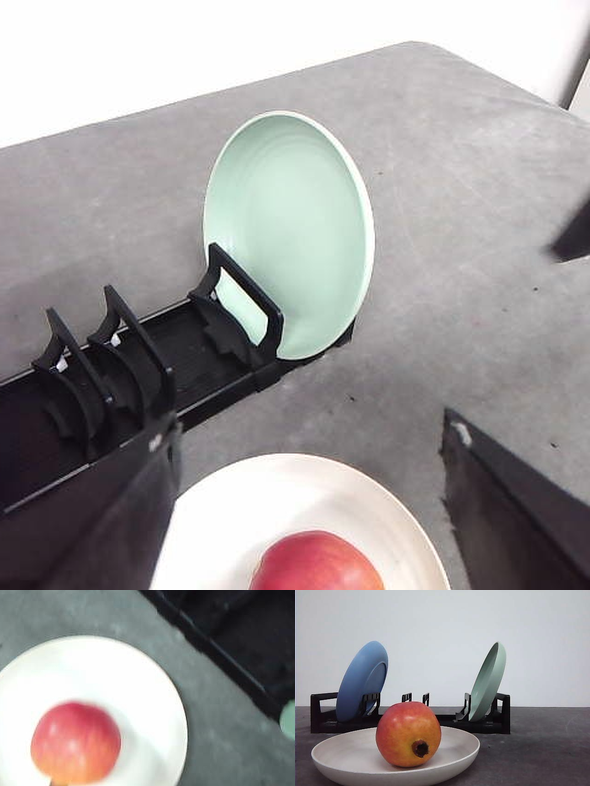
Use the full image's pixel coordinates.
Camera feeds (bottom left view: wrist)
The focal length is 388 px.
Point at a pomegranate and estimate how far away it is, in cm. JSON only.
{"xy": [76, 745], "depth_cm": 30.7}
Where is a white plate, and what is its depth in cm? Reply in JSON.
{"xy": [151, 697], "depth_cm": 38.3}
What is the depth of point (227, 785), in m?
0.366
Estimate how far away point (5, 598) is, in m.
0.435
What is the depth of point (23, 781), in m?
0.372
